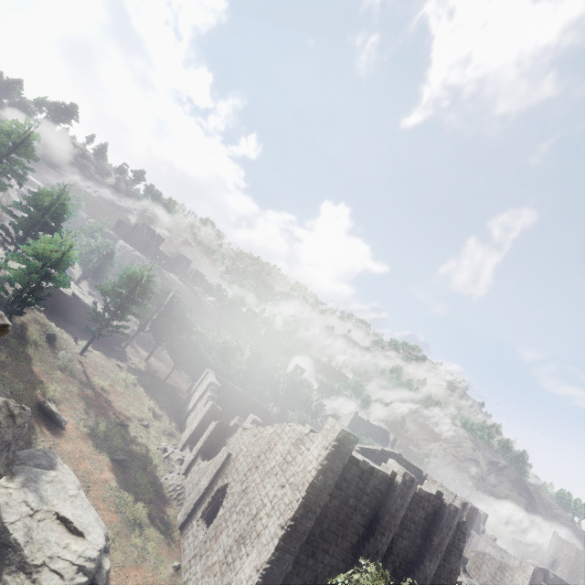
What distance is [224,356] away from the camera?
52.3 meters

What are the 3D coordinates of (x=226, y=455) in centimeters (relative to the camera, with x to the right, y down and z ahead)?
(-493, 1215, 2178)

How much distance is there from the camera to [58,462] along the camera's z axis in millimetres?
15438

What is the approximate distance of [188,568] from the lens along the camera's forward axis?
17609 millimetres

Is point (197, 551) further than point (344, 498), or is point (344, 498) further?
point (197, 551)

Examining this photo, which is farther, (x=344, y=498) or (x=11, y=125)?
(x=11, y=125)

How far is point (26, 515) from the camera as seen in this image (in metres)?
12.0

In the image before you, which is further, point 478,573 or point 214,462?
point 478,573

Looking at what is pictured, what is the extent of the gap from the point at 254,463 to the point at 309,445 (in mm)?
5397

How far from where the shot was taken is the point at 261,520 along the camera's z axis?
15.4m

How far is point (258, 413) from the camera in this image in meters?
43.6

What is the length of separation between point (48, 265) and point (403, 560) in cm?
3048

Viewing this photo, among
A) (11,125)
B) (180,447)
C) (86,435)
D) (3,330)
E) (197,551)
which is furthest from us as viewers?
(11,125)

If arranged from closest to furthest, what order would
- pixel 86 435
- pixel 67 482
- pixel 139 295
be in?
pixel 67 482
pixel 86 435
pixel 139 295

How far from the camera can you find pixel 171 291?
47.7 m

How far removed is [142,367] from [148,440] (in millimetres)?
19676

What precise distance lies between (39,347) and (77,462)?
40.0ft

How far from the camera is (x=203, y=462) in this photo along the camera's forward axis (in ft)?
81.9

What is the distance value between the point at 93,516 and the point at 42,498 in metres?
2.64

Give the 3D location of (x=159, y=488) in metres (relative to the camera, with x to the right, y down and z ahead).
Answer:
(-10.43, 15.38, 22.94)

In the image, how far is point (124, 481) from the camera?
68.5ft

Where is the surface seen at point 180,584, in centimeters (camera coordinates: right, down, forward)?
(-653, 1702, 1705)

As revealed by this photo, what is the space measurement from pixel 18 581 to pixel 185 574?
10224 mm
